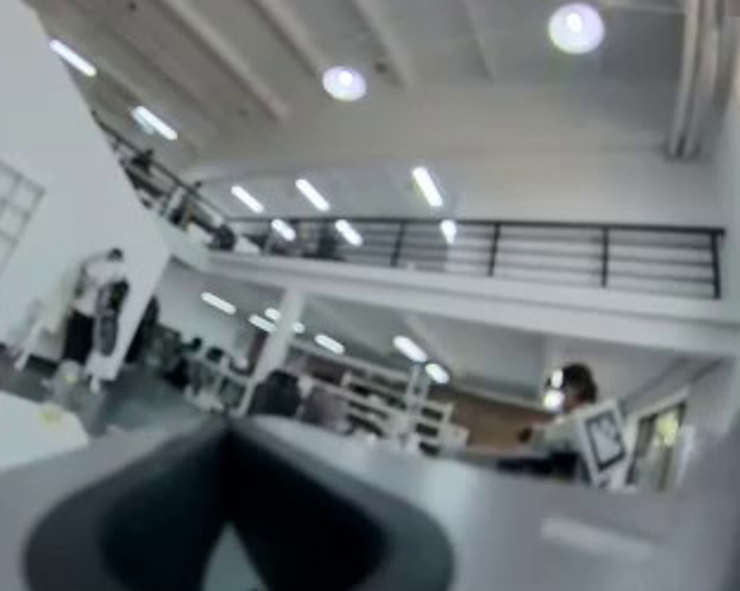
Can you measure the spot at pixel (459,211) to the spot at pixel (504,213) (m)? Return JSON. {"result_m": 0.58}
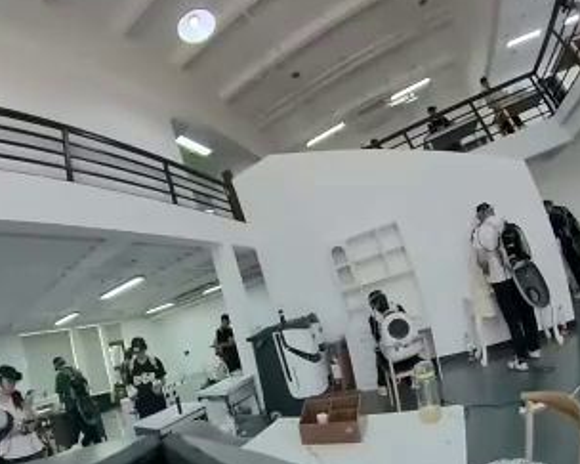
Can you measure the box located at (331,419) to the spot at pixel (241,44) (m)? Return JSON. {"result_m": 6.52}
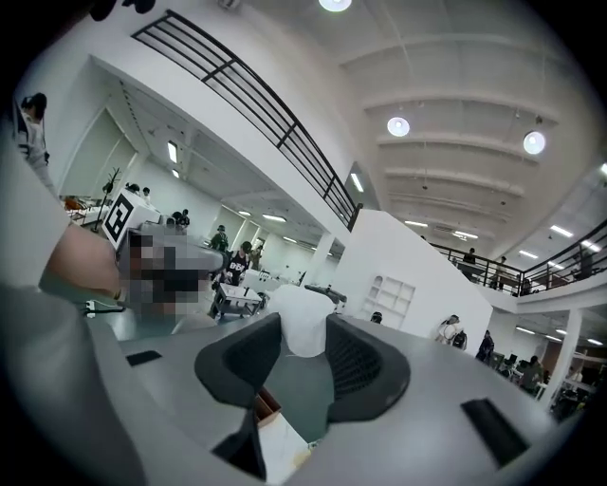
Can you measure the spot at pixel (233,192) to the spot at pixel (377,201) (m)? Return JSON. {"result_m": 5.33}
